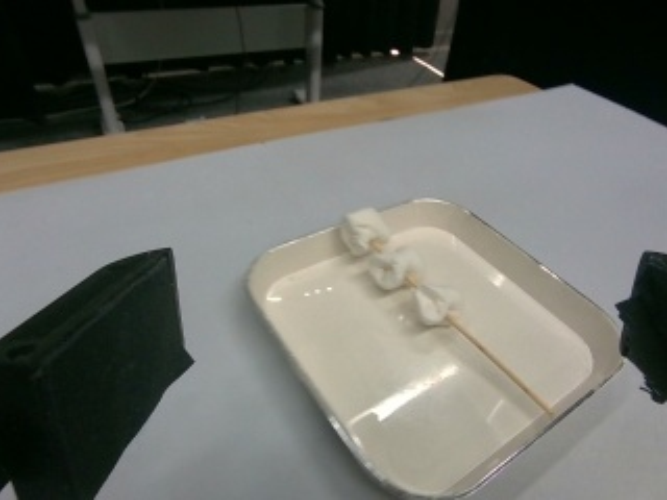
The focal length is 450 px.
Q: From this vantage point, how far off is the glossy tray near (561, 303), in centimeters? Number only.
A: 23.8
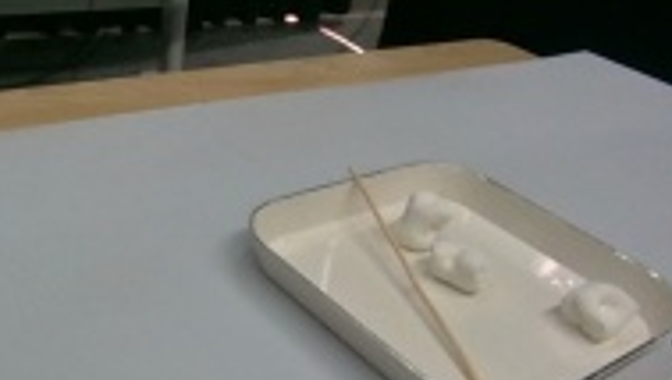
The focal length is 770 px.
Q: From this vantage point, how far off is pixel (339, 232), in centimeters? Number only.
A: 37.7
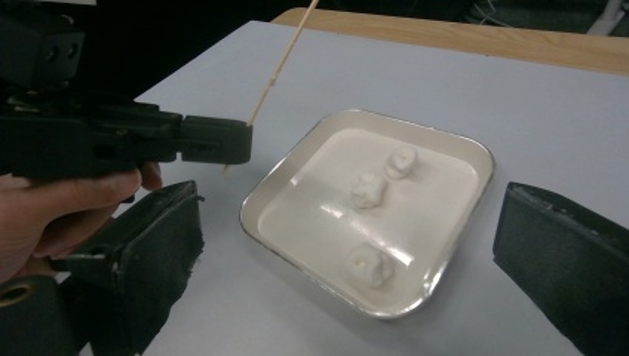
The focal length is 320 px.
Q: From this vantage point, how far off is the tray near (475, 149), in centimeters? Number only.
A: 23.4
